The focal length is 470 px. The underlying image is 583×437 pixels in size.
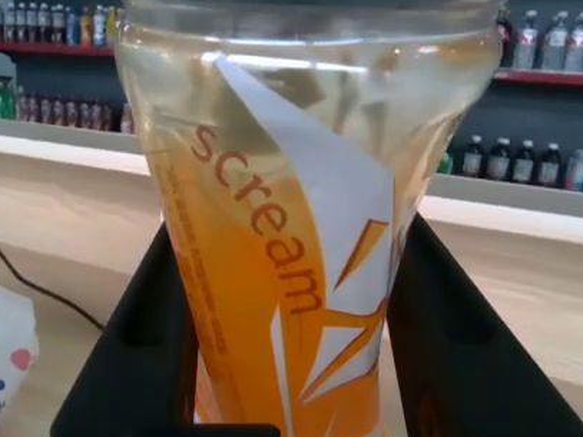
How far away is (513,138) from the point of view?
5.760 ft

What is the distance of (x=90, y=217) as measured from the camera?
1.960ft

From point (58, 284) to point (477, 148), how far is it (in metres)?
1.56

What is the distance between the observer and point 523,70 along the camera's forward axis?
5.643ft

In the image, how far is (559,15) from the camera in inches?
70.21

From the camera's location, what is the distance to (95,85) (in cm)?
228.3

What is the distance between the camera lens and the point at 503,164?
5.325 ft

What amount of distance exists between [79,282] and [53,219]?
4.61 inches

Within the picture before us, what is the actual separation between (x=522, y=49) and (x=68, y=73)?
2.07 metres

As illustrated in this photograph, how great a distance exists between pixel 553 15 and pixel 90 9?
6.147 feet

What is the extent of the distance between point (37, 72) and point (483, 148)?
2.19 meters

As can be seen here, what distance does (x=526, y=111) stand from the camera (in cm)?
172.6

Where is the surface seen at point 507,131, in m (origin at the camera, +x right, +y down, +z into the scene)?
(0.781, -0.316, 1.763)

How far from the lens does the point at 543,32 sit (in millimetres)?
1797

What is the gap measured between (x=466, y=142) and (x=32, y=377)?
1684mm

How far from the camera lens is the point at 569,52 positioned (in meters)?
1.79

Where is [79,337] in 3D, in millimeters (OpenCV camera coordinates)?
(-208, 117, 441)

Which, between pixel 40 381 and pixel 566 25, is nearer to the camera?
pixel 40 381

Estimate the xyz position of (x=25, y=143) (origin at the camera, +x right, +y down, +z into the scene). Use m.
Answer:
(-0.302, -0.084, 0.506)
